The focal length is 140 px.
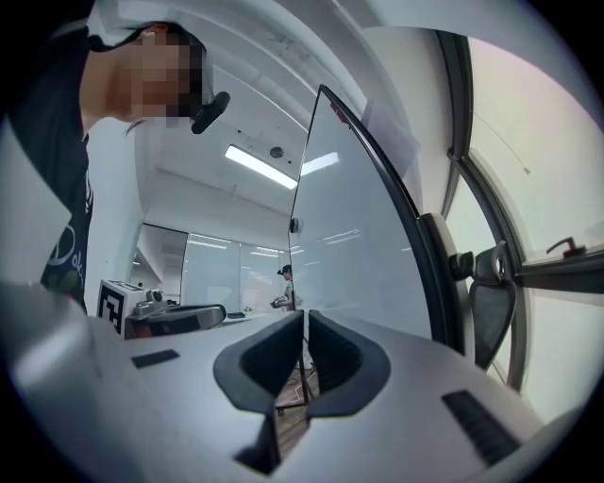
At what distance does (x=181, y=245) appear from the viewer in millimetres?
2248

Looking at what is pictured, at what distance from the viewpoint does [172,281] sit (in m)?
2.002

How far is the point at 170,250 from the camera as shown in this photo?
2105mm

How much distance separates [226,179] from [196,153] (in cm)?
78.8

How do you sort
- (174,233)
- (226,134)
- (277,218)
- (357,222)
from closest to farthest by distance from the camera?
1. (357,222)
2. (226,134)
3. (174,233)
4. (277,218)

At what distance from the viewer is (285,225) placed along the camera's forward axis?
397.8cm

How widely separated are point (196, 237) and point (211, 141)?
5.772 ft

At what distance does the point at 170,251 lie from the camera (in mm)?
2102

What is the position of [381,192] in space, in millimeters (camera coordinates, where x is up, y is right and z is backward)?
(73, 118, -192)

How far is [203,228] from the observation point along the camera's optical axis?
2.519 m

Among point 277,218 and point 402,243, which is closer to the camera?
point 402,243

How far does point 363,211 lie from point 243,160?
2.029m

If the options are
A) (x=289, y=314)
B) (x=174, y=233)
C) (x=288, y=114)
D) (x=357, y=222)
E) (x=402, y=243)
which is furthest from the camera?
(x=174, y=233)

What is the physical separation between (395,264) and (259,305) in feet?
10.671

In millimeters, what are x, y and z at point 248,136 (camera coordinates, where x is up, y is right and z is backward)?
(1656, -846, -1861)

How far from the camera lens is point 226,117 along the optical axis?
4.940ft

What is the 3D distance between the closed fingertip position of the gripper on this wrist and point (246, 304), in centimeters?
313.2

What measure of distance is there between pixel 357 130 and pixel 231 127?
7.924 feet

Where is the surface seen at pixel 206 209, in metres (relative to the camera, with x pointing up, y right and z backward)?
(0.665, -2.013, -2.613)

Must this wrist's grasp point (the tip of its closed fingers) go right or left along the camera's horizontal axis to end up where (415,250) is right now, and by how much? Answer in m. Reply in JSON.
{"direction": "right", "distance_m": 0.137}

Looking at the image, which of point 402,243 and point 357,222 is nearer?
point 402,243

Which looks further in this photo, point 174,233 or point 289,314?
point 174,233

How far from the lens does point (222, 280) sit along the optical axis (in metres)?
2.531

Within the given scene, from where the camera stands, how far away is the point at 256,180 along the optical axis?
2.782 meters

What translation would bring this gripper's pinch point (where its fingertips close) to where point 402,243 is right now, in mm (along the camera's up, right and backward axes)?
(50, 135, -54)

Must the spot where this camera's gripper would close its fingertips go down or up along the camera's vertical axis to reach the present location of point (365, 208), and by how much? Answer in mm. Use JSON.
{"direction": "up", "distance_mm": 112}

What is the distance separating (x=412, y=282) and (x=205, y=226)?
3.211 m
